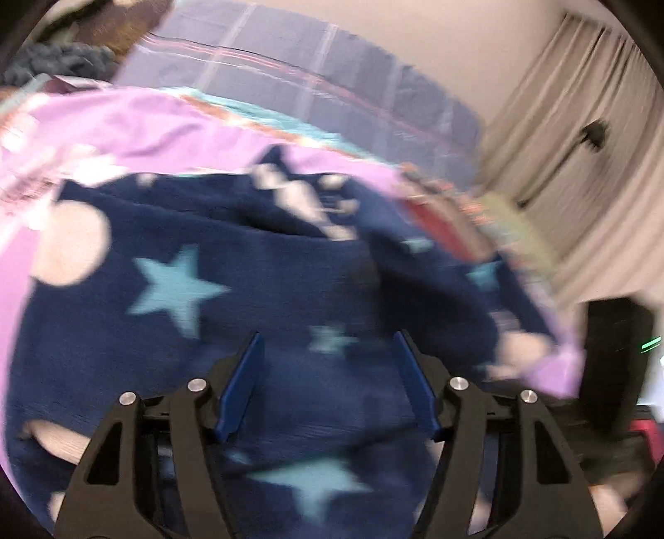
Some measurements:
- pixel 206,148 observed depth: 40.3 cm
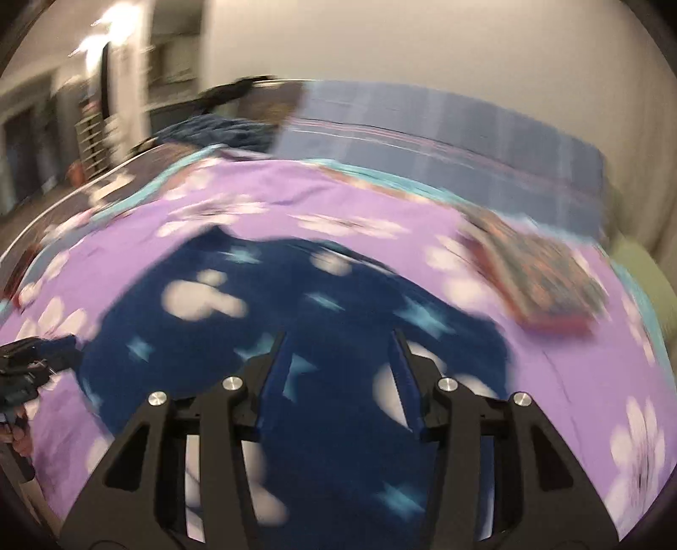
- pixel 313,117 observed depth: 98.1 cm
